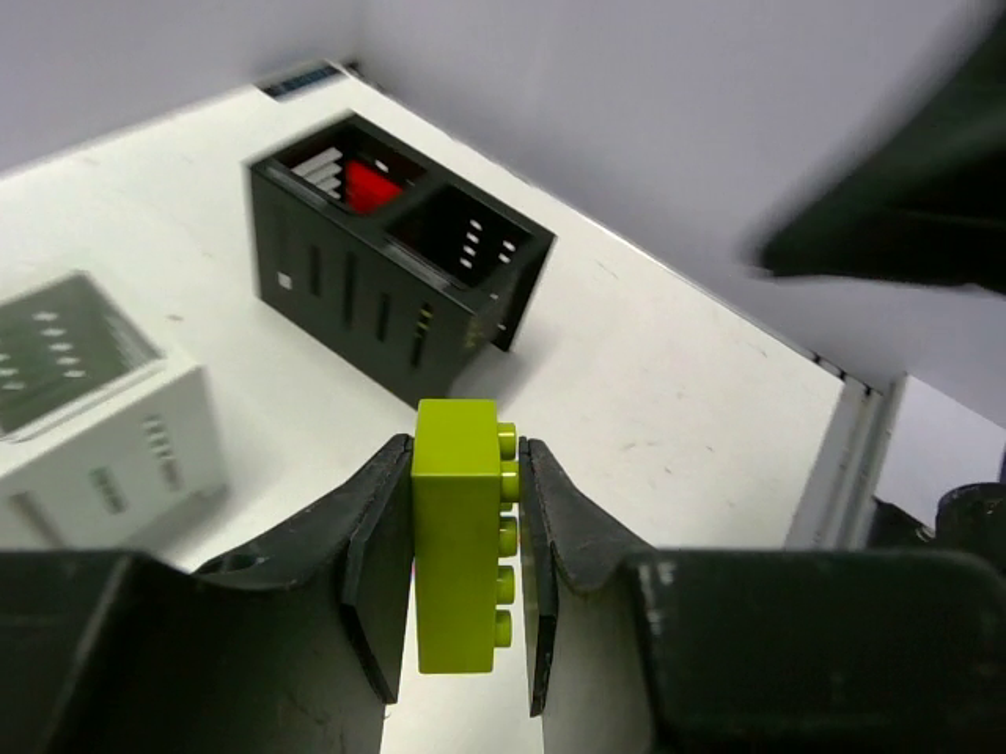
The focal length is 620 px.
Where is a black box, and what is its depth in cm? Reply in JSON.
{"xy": [406, 267], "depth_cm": 38.2}
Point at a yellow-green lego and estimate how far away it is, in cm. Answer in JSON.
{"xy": [466, 483], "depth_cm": 13.0}
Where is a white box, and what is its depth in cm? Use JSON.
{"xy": [110, 443], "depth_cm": 29.3}
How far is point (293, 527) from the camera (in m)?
0.091
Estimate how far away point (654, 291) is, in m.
0.631
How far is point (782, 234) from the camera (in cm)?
18.0
